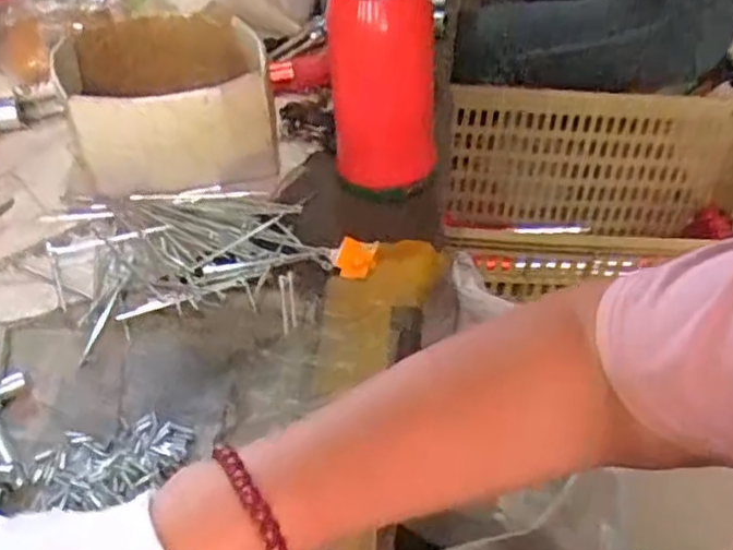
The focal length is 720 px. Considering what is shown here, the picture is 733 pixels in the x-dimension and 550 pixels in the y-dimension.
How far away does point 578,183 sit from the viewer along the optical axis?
1.447 metres

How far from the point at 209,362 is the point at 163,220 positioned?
0.493ft

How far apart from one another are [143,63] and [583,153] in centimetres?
98.1

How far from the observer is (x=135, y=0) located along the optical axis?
2.460 feet

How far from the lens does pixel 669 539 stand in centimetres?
50.9

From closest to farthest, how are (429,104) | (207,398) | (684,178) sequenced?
1. (207,398)
2. (429,104)
3. (684,178)

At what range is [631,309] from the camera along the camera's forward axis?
31.7 centimetres

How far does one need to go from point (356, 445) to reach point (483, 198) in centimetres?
125.6

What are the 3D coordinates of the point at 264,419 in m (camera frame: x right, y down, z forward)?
(-0.060, 0.085, 0.417)

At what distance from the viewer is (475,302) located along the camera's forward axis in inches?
29.66

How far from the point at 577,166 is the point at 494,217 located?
0.714ft

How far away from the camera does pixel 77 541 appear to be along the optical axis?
28.5cm

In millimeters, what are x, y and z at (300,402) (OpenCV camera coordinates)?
(-40, 76, 427)

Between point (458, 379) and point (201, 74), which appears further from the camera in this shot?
point (201, 74)

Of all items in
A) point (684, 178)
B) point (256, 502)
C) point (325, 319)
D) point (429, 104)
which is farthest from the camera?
point (684, 178)

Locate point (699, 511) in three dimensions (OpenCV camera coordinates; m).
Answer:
(0.218, 0.155, 0.466)

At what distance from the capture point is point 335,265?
52.4cm

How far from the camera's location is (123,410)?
42.7cm

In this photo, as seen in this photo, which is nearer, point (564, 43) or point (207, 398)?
point (207, 398)

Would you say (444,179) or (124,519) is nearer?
(124,519)

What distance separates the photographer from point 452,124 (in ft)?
4.353

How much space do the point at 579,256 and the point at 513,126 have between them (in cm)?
50.6

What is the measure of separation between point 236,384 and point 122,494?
0.096 meters
